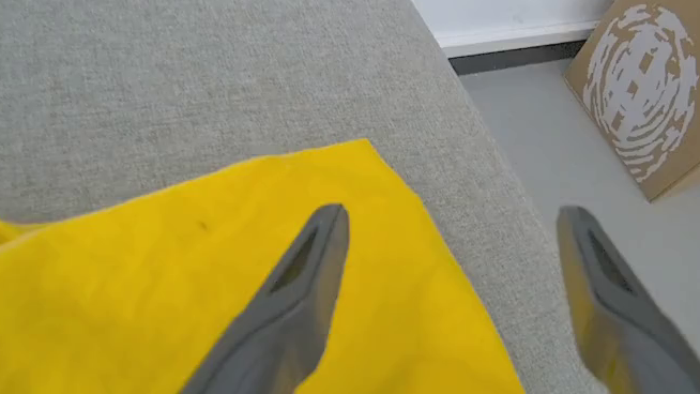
In this photo, does the point at <366, 28> lie less than 0.37 m from the point the shot was taken from? True or false?
True
what is distance of the point at <86, 75> to the camera
Report lengths in meters. A rough figure will do. Number only.
0.22
From this vantage point, how far off is the point at <46, 96> in meters? A rough figure will do. Number only.
0.21
How much is the distance from the point at <46, 96> to the point at <297, 185> in meters? A rough figure will do. Number only.
0.10
What's the depth to the point at <539, 249> in meters? A rough figure will do. Number only.
0.23
Between the point at <411, 184> and the point at <588, 49>, what's closest to the camera?
point at <411, 184>
